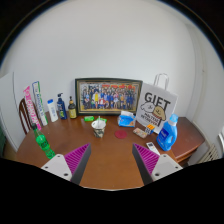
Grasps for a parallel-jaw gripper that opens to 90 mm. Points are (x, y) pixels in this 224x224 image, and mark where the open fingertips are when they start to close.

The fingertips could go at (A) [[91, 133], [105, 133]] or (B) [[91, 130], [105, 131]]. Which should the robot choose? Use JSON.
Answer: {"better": "B", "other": "slips"}

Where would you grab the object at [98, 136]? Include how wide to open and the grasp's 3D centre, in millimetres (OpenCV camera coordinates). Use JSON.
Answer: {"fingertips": [[91, 131], [105, 131]], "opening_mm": 89, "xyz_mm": [-89, 128, 559]}

